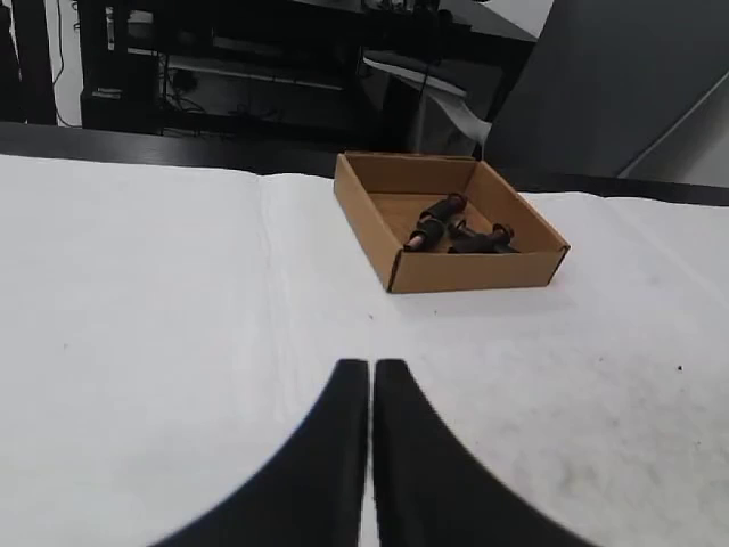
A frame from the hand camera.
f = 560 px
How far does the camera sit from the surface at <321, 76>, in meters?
About 2.882 meters.
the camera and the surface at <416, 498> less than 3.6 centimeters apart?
No
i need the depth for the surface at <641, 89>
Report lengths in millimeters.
935 millimeters.
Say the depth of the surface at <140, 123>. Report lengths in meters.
I'd estimate 1.506 meters.
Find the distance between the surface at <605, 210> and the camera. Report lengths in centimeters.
Around 62.6 centimeters.
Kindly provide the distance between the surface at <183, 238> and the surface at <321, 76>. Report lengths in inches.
Around 102.9 inches, point to point.
